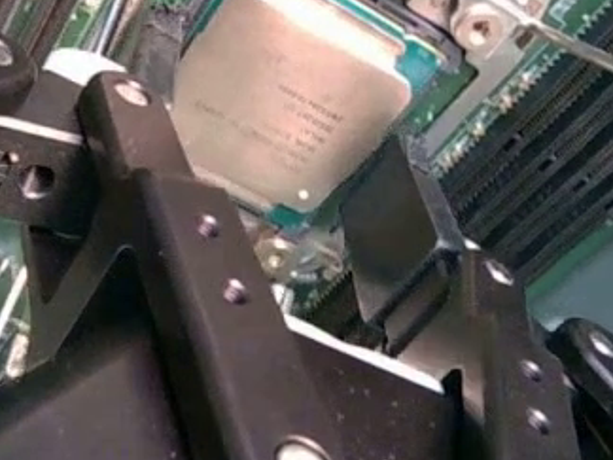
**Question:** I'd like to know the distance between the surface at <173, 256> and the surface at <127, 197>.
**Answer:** 1.4 centimeters

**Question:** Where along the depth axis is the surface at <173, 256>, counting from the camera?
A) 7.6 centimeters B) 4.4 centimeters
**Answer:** A)

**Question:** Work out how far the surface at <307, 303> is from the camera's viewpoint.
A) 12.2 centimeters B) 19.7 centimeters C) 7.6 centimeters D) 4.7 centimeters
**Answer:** B)

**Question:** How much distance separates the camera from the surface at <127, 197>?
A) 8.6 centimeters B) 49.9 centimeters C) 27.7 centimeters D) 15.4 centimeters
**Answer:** A)

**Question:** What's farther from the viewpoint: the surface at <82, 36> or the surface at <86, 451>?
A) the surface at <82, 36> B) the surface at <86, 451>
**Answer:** A)

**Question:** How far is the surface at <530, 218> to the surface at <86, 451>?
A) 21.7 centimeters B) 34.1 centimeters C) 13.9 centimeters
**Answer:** C)

